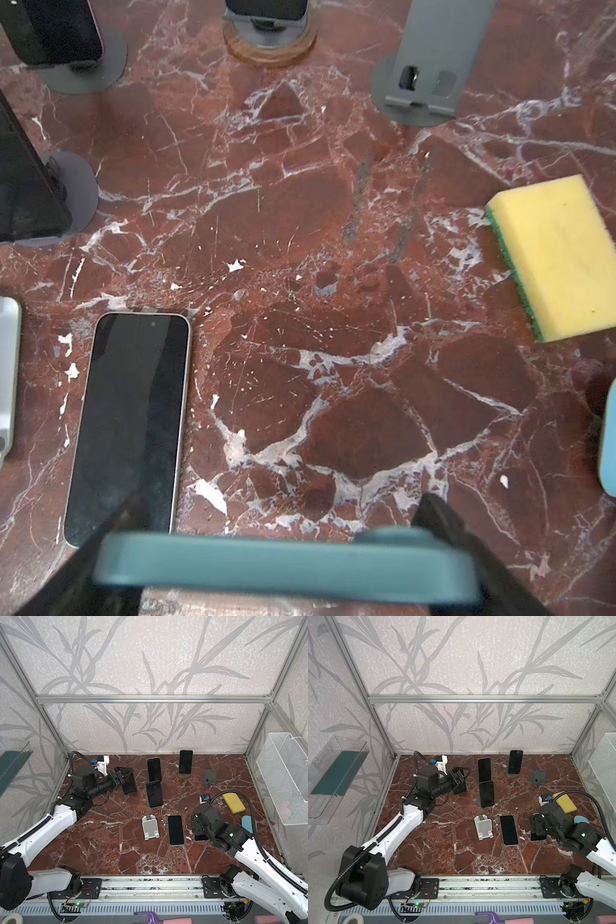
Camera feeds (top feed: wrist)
From the look of it, the spot at (x=613, y=489) is 9.8 in from the camera.
The scene depth at the spot at (x=141, y=249) is 10.8 in.
The teal phone at (x=278, y=565) has a depth from the camera of 2.3 in.
Seen from the camera, the spot at (x=76, y=27) lies at a depth of 10.3 in.
From the lens, the spot at (x=372, y=189) is about 12.1 in away.
From the teal phone at (x=278, y=565) to the spot at (x=462, y=76) it is 13.5 in.
The estimated distance from the spot at (x=613, y=489) to the spot at (x=372, y=189) is 10.3 in.
